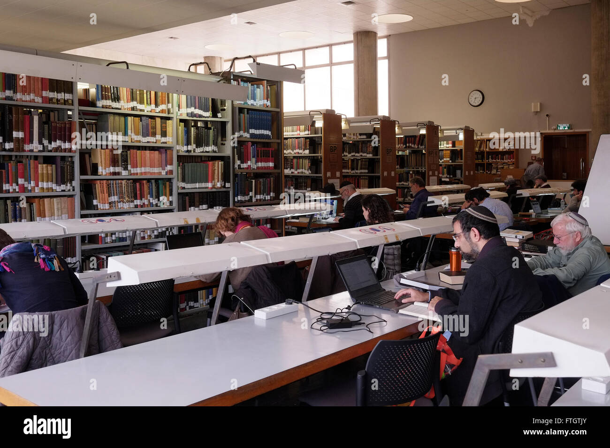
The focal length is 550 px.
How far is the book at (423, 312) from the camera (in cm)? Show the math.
Opposite edges: (398, 310), (442, 318)
True size ~ 23.1 cm
Size in pixels = sqrt((442 - 398)**2 + (318 - 310)**2) = 45 px
Depth = focal length * true size / size in pixels = 550 * 23.1 / 45 = 282.3 cm
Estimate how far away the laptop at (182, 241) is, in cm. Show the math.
Opposite edges: (166, 243), (203, 238)
True size ~ 31.8 cm
Size in pixels = sqrt((203 - 166)**2 + (243 - 238)**2) = 37 px
Depth = focal length * true size / size in pixels = 550 * 31.8 / 37 = 472.7 cm
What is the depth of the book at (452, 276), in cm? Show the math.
Opposite edges: (439, 275), (465, 275)
True size ~ 16.5 cm
Size in pixels = 465 - 439 = 26 px
Depth = focal length * true size / size in pixels = 550 * 16.5 / 26 = 349.0 cm
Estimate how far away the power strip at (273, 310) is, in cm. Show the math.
Opposite edges: (253, 316), (298, 305)
True size ~ 24.3 cm
Size in pixels = sqrt((298 - 253)**2 + (316 - 305)**2) = 46 px
Depth = focal length * true size / size in pixels = 550 * 24.3 / 46 = 290.5 cm
